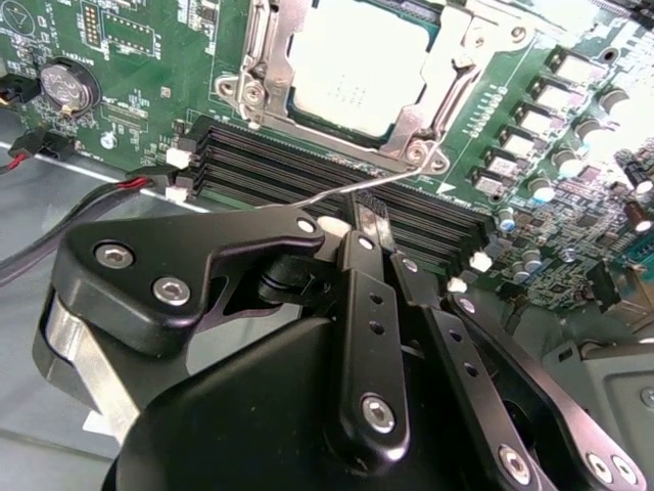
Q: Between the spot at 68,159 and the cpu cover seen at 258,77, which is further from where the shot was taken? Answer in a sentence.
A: The spot at 68,159 sits farther back.
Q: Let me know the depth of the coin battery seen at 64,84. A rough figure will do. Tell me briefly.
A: About 17 centimetres from the camera.
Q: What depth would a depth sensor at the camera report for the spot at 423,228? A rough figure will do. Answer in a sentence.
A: The spot at 423,228 sits about 20 centimetres away.
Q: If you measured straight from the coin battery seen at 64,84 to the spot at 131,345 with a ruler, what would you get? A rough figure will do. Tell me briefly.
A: Looks like 15 centimetres.
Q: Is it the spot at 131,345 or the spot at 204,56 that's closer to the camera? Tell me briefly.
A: The spot at 131,345.
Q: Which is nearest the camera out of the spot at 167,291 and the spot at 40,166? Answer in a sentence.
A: The spot at 167,291 is in front.
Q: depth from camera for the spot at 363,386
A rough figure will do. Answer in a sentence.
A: The camera is 7 centimetres from the spot at 363,386.
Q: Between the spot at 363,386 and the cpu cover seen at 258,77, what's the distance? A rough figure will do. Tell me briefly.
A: About 13 centimetres apart.
